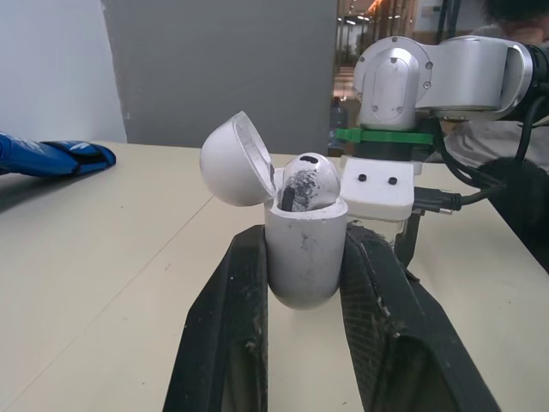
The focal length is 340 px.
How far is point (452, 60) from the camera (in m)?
0.211
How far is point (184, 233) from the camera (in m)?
0.380
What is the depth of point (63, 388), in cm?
20.5
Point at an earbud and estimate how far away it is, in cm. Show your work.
Location: (311, 184)
Endpoints: (283, 182), (340, 182)
Size in pixels = 340 − 283 = 57 px
Actual size ≈ 1.3 cm
Depth = focal length × actual size / size in pixels = 340 × 1.3 / 57 = 7.8 cm
